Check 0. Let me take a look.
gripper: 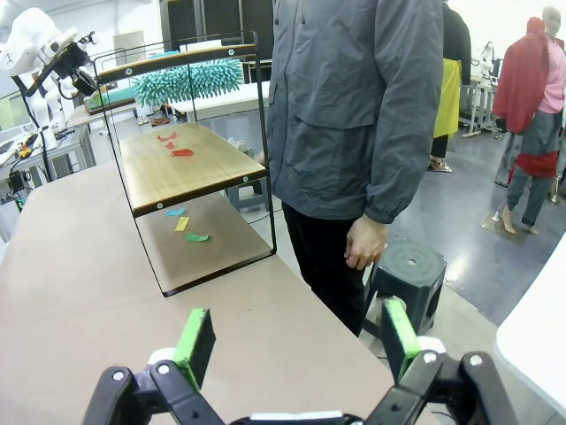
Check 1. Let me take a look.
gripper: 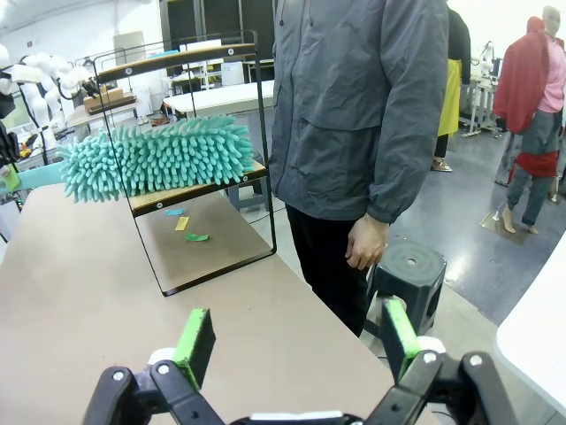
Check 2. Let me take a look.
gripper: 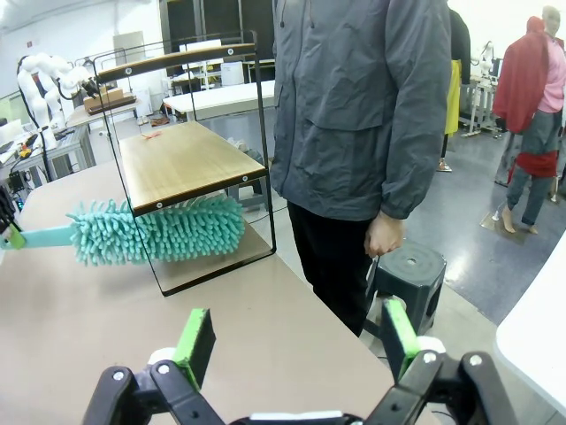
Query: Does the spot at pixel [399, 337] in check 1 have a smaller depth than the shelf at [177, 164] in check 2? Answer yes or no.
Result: Yes
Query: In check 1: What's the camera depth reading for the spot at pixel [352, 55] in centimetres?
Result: 48.7
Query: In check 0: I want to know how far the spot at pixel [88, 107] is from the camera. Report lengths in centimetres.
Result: 201.7
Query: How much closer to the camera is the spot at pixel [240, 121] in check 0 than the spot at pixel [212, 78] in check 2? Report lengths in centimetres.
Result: 249.4
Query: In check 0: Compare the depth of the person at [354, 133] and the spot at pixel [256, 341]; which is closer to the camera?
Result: spot at pixel [256, 341]
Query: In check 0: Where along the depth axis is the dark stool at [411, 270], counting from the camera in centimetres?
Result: 110.4
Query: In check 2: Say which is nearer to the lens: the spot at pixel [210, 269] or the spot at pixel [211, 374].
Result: spot at pixel [211, 374]
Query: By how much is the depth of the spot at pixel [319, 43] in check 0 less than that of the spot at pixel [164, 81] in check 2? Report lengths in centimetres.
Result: 492.8
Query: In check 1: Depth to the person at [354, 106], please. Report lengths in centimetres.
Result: 53.5
